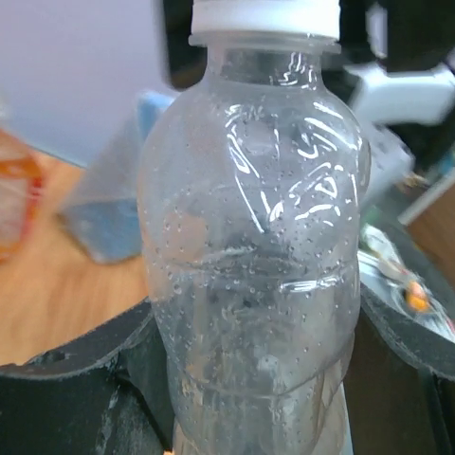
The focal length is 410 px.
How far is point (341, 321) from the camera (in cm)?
9.8
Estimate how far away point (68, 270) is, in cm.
48.3
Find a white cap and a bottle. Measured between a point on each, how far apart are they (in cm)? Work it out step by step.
White cap: at (293, 21), depth ≈ 8.1 cm
Bottle: at (254, 171), depth ≈ 8.2 cm
Offset across the image ≈ 3.1 cm
Depth offset = 8.2 - 8.1 = 0.1 cm
Distance = √(offset across the image² + depth offset²) = √(3.1² + 0.1²) = 3.1 cm
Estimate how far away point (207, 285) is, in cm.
8.8
